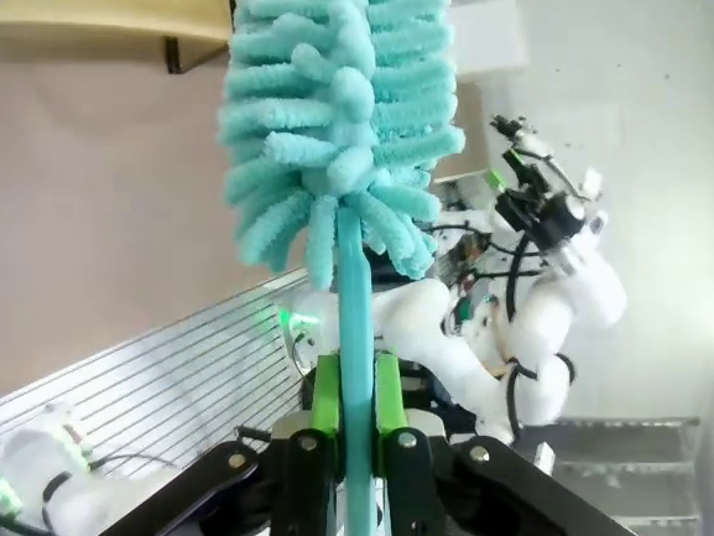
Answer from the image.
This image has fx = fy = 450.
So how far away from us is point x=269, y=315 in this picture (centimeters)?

Roughly 111.1 cm from the viewpoint.

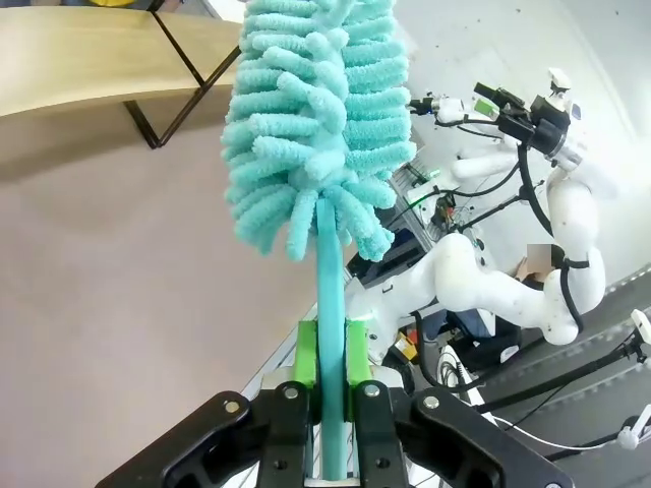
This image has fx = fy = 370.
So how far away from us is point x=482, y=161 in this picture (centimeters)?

Roughly 175.2 cm from the viewpoint.

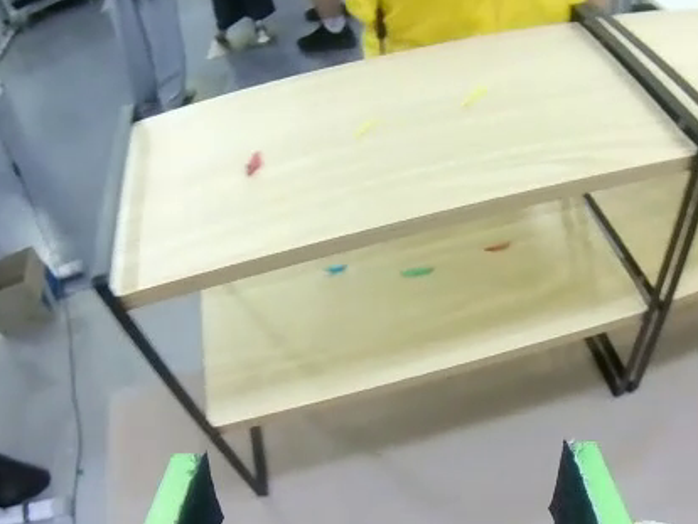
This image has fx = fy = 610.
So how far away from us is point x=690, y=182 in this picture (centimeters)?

Roughly 37.7 cm from the viewpoint.

